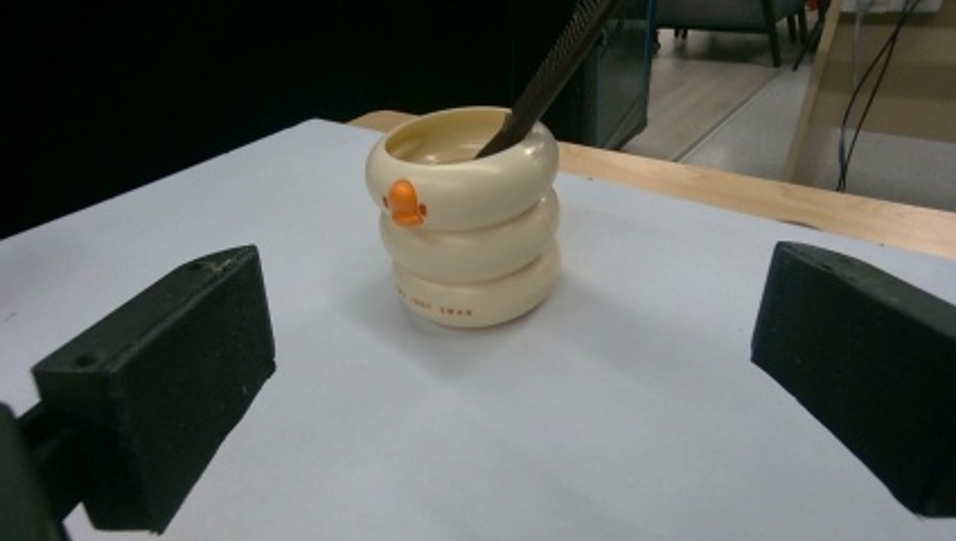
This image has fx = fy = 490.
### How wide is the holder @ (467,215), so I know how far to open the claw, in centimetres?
9.6 cm.

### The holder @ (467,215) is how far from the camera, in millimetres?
231 mm.

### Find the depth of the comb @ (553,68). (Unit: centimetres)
22.0 cm.

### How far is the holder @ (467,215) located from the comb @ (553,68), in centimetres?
7.6 cm.

